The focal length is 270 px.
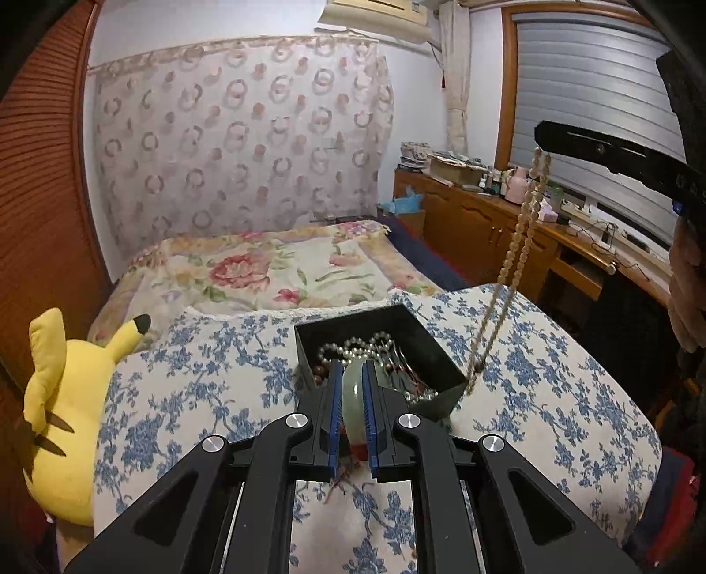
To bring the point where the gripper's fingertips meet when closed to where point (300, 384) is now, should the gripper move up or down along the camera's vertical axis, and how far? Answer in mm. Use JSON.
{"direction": "down", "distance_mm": 55}

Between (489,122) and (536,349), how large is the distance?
2.02 metres

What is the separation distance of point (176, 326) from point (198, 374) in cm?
44.0

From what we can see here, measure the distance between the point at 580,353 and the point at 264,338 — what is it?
0.49 m

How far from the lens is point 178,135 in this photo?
1.31m

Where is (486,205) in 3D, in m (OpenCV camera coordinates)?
(0.789, -0.557, 1.392)

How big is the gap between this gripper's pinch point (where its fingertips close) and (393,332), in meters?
0.20

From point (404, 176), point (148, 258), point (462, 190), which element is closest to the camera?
point (148, 258)

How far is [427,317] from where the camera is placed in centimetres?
38.4

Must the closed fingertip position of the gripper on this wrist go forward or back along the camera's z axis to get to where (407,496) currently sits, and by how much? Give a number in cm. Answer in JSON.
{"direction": "forward", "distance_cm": 5.2}

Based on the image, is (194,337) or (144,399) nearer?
(144,399)

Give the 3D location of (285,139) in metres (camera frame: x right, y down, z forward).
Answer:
(-0.484, -1.153, 1.661)

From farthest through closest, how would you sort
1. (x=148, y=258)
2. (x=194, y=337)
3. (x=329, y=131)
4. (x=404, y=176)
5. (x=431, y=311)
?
(x=404, y=176), (x=329, y=131), (x=148, y=258), (x=194, y=337), (x=431, y=311)

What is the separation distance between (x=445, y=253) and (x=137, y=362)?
73.04 inches

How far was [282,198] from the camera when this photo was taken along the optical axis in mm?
1903

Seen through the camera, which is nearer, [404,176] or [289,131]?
[289,131]

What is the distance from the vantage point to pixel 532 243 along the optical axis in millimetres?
1166

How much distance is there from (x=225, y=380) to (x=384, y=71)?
2319 mm

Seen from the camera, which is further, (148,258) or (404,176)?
(404,176)

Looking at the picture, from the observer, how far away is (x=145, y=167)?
130.4 cm

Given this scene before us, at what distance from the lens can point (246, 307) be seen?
816 mm

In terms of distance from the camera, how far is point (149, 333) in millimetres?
632

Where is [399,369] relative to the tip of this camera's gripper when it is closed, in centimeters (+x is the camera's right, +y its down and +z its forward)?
(5.3, 4.2, 16.4)

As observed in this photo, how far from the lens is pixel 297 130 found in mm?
1656

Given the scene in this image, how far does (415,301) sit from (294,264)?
2.495ft

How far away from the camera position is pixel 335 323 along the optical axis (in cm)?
28.9

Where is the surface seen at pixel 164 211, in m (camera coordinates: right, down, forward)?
(-1.361, -0.646, 1.544)
